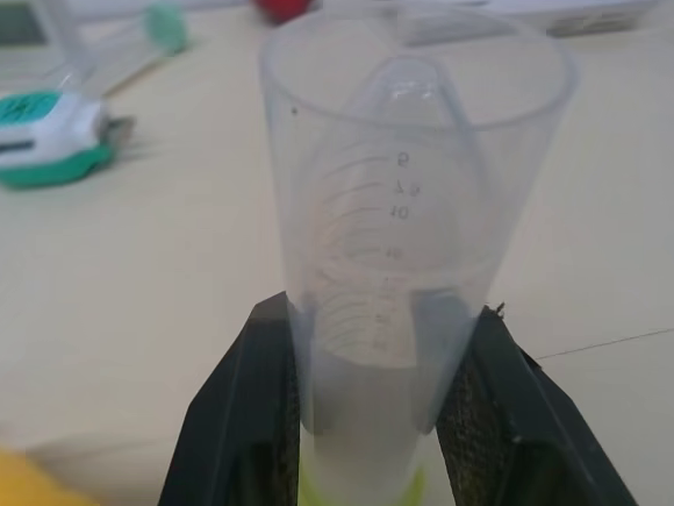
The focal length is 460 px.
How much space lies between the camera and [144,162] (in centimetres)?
27.9

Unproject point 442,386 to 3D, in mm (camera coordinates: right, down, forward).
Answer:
(16, 21, 71)

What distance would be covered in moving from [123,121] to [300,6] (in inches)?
7.40

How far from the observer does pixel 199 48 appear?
1.283 feet

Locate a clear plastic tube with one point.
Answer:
[404, 226]

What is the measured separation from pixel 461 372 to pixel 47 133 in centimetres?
27.1

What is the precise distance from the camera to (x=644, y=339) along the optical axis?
178 millimetres

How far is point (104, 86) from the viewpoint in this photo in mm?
337

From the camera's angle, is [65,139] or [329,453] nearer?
[329,453]

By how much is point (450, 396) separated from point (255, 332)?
0.03 m

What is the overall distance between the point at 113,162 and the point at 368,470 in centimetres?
26.1

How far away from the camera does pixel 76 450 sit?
0.15 metres

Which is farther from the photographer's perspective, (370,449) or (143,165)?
(143,165)

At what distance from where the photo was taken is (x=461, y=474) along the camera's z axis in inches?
2.81

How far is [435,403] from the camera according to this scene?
0.07 m

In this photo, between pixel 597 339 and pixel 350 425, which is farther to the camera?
pixel 597 339

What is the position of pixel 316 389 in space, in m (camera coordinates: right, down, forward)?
(-0.003, 0.022, 0.073)

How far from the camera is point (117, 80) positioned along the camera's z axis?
0.34 m
